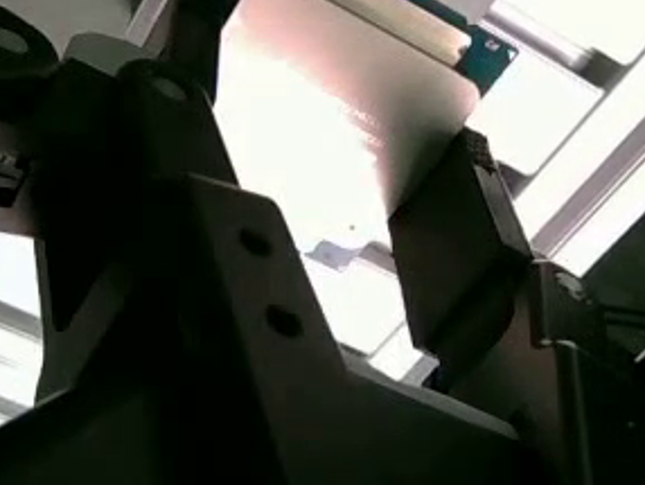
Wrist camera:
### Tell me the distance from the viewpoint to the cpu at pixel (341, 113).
About 15 cm.

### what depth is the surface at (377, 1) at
14 cm from the camera.

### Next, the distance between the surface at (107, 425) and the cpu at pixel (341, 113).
Around 9 cm, point to point.

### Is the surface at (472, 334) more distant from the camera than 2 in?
yes

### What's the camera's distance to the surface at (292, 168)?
Maybe 15 cm.

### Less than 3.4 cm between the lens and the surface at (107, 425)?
no

